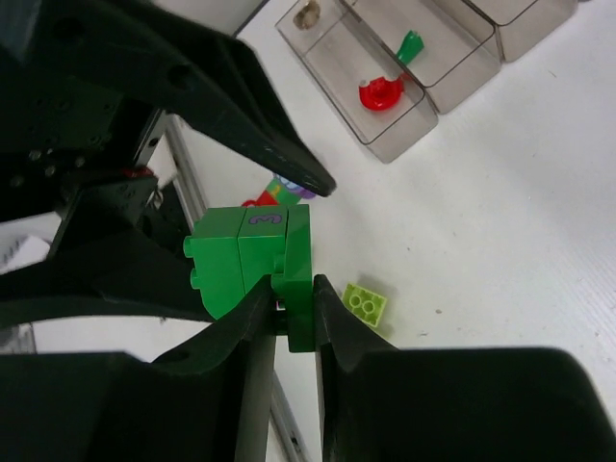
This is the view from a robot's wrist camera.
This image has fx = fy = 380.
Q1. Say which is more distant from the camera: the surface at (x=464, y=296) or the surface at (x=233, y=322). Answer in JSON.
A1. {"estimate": "surface at (x=464, y=296)"}

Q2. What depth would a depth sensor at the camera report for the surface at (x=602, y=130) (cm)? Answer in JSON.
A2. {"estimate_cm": 32.9}

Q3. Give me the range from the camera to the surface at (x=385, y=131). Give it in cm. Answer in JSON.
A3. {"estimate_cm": 37.4}

